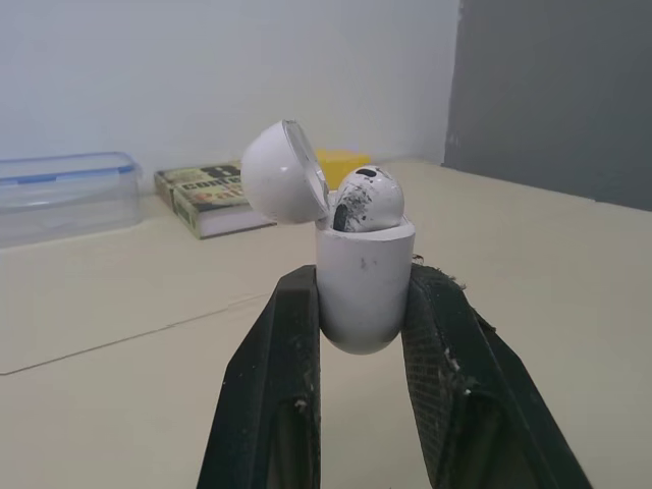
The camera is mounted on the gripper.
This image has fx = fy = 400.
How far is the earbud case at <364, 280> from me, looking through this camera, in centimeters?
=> 7.7 cm
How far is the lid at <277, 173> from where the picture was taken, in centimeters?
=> 7.2 cm
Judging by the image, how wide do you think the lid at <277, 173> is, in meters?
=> 0.016 m
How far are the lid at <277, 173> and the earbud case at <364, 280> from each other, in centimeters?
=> 2.6 cm
